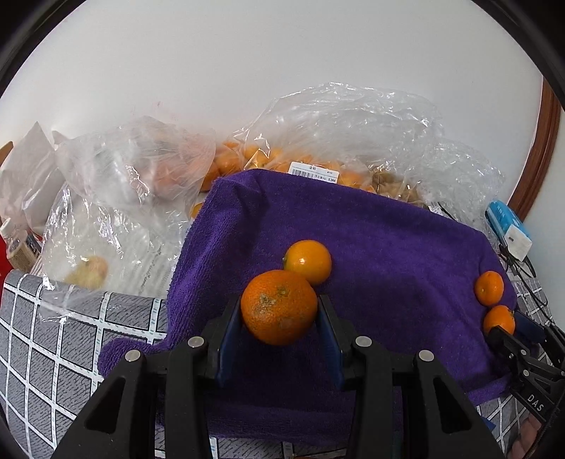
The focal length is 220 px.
How far apart, point to point, are the orange fruit at pixel [279, 302] and the purple towel at pixel [406, 267]?
Answer: approx. 0.155 m
What gripper opening do I need for the orange fruit at pixel [279, 302]?
Answer: approx. 0.038 m
What's the camera's distance to the purple towel?
Answer: approx. 0.188 m
Tell me the distance from the camera to the orange fruit at pixel [279, 302].
Answer: approx. 0.099 m
